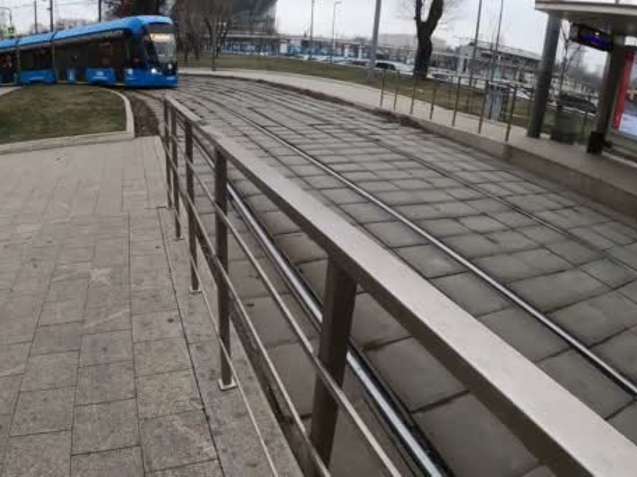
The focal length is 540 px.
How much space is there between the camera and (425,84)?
88.3ft

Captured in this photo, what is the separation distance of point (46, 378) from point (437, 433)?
218cm

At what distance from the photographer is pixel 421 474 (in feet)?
9.02

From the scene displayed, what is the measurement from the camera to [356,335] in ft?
12.7

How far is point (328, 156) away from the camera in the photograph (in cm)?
959

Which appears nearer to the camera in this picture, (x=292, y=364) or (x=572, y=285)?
(x=292, y=364)

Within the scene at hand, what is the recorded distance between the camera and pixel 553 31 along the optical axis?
11.5m

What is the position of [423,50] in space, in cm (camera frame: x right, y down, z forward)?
(595, -1065, 3081)

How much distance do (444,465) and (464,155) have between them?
8.91 metres

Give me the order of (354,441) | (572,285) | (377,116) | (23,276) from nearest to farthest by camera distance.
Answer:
1. (354,441)
2. (23,276)
3. (572,285)
4. (377,116)

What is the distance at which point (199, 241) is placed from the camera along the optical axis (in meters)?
5.00

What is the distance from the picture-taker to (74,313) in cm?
358

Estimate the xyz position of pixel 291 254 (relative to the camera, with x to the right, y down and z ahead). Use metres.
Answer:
(-0.26, 0.15, 5.13)

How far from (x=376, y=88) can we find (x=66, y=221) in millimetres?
19585

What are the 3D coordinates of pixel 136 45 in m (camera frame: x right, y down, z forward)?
(-7.25, -7.69, 20.98)

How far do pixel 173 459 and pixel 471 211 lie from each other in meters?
5.67

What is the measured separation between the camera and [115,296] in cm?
383

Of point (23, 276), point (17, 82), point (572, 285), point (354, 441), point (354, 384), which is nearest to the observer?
point (354, 441)

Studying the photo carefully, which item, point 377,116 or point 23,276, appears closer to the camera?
point 23,276

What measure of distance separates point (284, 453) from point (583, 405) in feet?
6.17

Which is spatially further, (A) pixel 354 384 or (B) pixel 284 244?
(B) pixel 284 244

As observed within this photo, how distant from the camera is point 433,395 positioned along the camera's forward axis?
339 centimetres

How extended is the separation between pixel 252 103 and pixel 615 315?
13.7 metres
